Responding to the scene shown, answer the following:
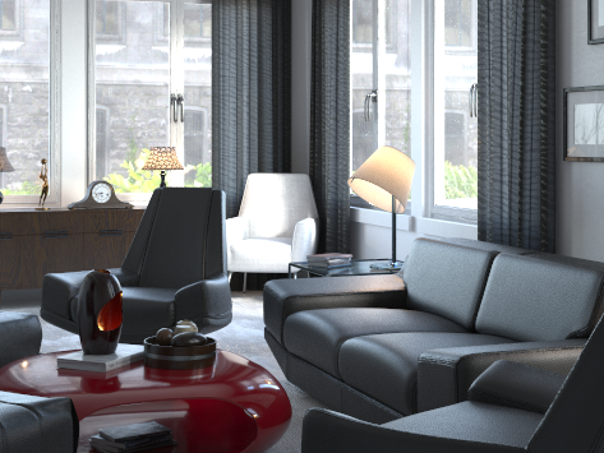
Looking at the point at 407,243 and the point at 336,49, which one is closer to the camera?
the point at 407,243

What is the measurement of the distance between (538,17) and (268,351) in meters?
2.08

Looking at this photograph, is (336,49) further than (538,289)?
Yes

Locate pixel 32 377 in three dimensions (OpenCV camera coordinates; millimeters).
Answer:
(-862, 479, 3682)

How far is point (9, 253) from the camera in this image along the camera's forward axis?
23.0 ft

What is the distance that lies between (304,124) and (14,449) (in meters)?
5.48

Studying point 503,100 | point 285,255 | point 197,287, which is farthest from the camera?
point 285,255

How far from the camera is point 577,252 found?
16.4 feet

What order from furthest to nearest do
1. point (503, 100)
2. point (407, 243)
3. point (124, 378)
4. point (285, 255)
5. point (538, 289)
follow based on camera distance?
point (285, 255)
point (407, 243)
point (503, 100)
point (538, 289)
point (124, 378)

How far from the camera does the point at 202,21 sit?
7827 millimetres

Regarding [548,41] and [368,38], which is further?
[368,38]

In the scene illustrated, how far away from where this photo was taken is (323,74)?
7652 millimetres

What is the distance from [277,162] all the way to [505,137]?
275 centimetres

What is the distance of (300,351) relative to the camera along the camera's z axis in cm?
456

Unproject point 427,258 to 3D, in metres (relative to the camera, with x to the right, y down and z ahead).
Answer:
(0.53, 0.13, 4.84)

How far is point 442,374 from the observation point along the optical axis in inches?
133

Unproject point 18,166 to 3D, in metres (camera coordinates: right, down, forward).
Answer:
(-1.87, -0.40, 7.49)

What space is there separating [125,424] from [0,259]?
3.11 metres

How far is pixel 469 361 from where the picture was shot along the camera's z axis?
10.8 feet

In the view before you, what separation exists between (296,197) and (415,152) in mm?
1369

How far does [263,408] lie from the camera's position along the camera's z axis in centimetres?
360

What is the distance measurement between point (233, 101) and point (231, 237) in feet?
3.46

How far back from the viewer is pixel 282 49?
7.94m
